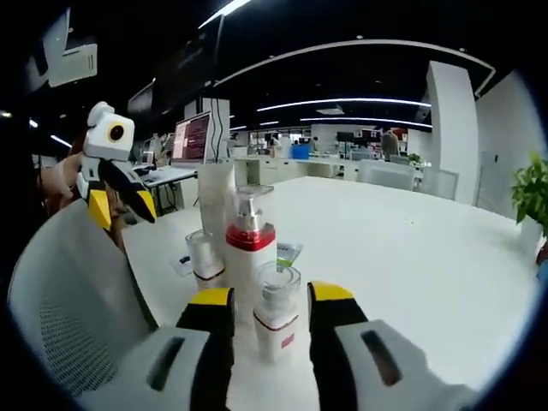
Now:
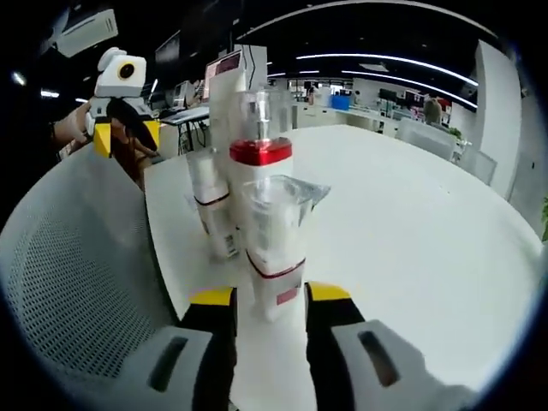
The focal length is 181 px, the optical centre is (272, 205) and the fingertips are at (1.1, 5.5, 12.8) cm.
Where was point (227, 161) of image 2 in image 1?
[223, 244]
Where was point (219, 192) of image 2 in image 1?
[217, 268]
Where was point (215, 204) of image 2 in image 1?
[214, 278]
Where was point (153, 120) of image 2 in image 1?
[144, 189]
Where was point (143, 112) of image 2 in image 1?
[134, 180]
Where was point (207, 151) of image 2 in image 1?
[203, 234]
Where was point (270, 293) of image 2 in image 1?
[275, 341]
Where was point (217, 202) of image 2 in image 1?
[215, 277]
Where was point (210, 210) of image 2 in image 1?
[210, 283]
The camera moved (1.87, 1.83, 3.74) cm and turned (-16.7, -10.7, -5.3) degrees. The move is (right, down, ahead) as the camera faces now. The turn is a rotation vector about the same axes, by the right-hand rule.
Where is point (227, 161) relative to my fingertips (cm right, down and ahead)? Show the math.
In image 1: (223, 244)
Lens distortion: small
With the camera's turn undone = (223, 244) rotated by (16.7, 10.7, 5.3) degrees = (258, 187)
Shift in x = 258 - 227 = 31 px
Pixels from centre = 258 - 272 = -14 px
Depth = (focal length * move right - pixels from centre * move ahead) / shift = (181 * 1.87 - (-14) * 3.74) / 31 = (338.47 - (-52.36)) / 31 = 390.83 / 31 = 12.6 cm
Right of the camera: about -3.3 cm
Down from the camera: about -3.2 cm
Offset = (right, down, depth) - fingertips = (-3.3, -3.2, 12.6) - (1.1, 5.5, 12.8) = (-4.4, -8.7, -0.2) cm
Would closing now pinch that exact spot? no
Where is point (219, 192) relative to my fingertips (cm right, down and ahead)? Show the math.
In image 1: (217, 268)
Lens distortion: too large to triangulate
Estimated depth: about 14.0 cm
Right of the camera = (x - centre x) * depth / focal length = (219 - 272) * 14.0 / 181 = -4.1 cm
Down from the camera = (y - centre y) * depth / focal length = (192 - 205) * 14.0 / 181 = -1.0 cm
Offset = (right, down, depth) - fingertips = (-4.1, -1.0, 14.0) - (1.1, 5.5, 12.8) = (-5.2, -6.5, 1.2) cm
Would closing now pinch that exact spot? no
